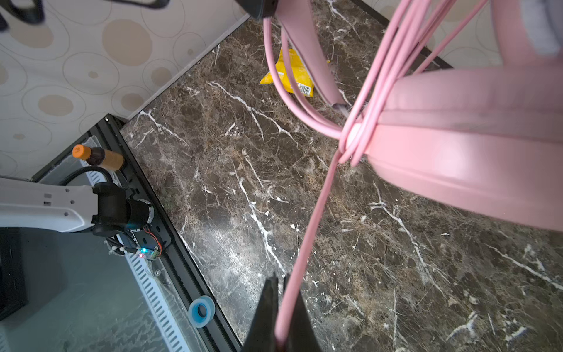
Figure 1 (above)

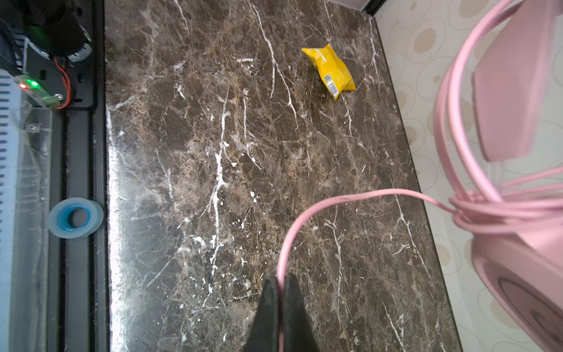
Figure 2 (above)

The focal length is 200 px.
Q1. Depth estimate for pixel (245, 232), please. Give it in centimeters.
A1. 35.5 centimetres or so.

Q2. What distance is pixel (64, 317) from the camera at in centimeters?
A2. Somewhere near 25.1 centimetres.

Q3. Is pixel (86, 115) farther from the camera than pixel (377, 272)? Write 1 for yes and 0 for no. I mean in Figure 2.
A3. 0

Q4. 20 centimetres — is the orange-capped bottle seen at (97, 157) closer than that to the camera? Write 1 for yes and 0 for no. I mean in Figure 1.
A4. 0

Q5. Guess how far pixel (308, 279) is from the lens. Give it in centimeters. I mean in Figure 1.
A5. Somewhere near 40.0 centimetres.

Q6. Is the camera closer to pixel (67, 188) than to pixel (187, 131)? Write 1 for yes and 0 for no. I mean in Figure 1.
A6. 1

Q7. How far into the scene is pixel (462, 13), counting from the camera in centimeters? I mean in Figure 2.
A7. Close to 48.3 centimetres.

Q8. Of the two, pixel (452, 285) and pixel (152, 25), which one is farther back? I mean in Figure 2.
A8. The more distant is pixel (452, 285).

